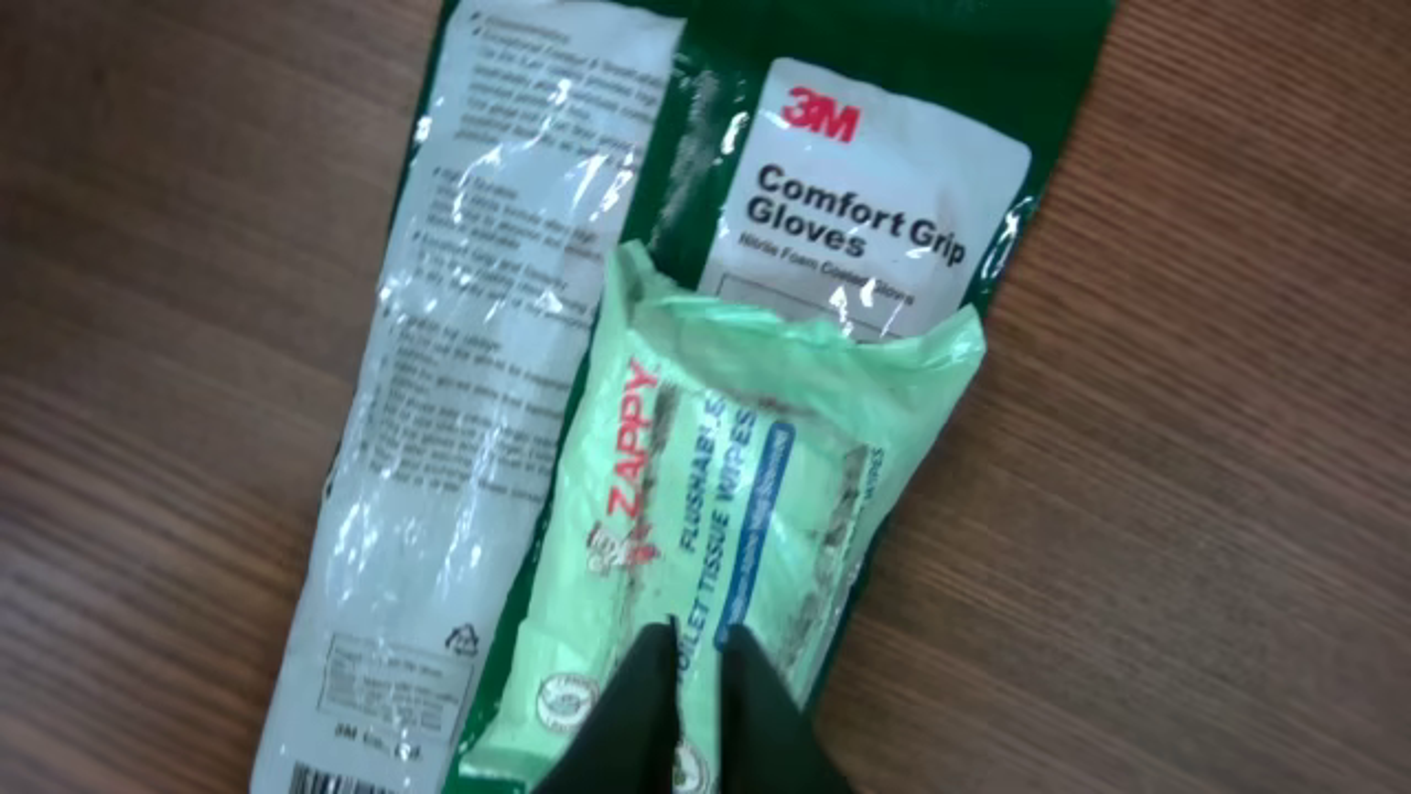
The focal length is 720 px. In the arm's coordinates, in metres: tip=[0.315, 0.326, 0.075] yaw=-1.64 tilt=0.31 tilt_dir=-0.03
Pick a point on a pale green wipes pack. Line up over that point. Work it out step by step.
Pale green wipes pack: pixel (757, 422)
Going straight down, the gripper lands at: (701, 548)
Gap right in the image ≈ 0.010 m
Gap up in the image ≈ 0.026 m
Image right, in the arm's axes = (cos(yaw), sin(yaw)) = (cos(-1.64), sin(-1.64)) = (-0.069, -0.998)
Image up, in the arm's axes = (-sin(yaw), cos(yaw)) = (0.998, -0.069)
Move = gap right × image right + gap up × image up = 0.010 × (-0.069, -0.998) + 0.026 × (0.998, -0.069) = (0.025, -0.012) m
Target = tip + move = (0.315, 0.326) + (0.025, -0.012) = (0.340, 0.314) m
Length of the move = √(0.025² + (-0.012)²) = 0.028 m
Lined up already (within 0.02 m)? 0.028 ≥ 0.02, so no
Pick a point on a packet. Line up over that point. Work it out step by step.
Packet: pixel (541, 100)
Going straight down, the gripper lands at: (701, 548)
Gap right in the image ≈ -0.036 m
Gap up in the image ≈ 0.092 m
Image right, in the arm's axes = (cos(yaw), sin(yaw)) = (cos(-1.64), sin(-1.64)) = (-0.069, -0.998)
Image up, in the arm's axes = (-sin(yaw), cos(yaw)) = (0.998, -0.069)
Move = gap right × image right + gap up × image up = -0.036 × (-0.069, -0.998) + 0.092 × (0.998, -0.069) = (0.094, 0.030) m
Target = tip + move = (0.315, 0.326) + (0.094, 0.030) = (0.409, 0.356) m
Length of the move = √(0.094² + 0.030²) = 0.099 m
Lined up already (within 0.02 m)? 0.099 ≥ 0.02, so no
